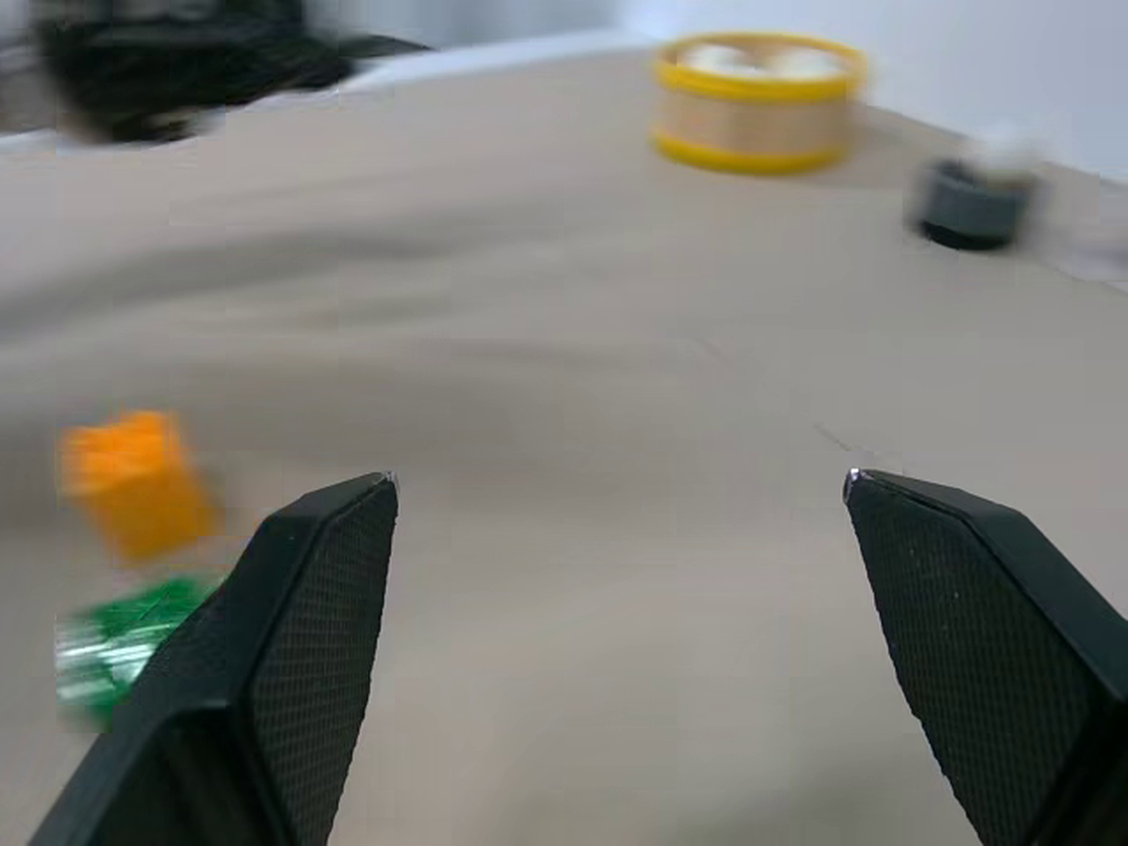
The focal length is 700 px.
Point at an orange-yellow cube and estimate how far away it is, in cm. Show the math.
Location: (127, 471)
Endpoints: (105, 426), (163, 553)
Apparent size = √((163 − 105)² + (553 − 426)²) = 140 px
Actual size ≈ 4.7 cm
Depth = focal length × actual size / apparent size = 700 × 4.7 / 140 = 23.5 cm
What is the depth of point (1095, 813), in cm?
6.1
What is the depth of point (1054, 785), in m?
0.061
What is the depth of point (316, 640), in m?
0.069
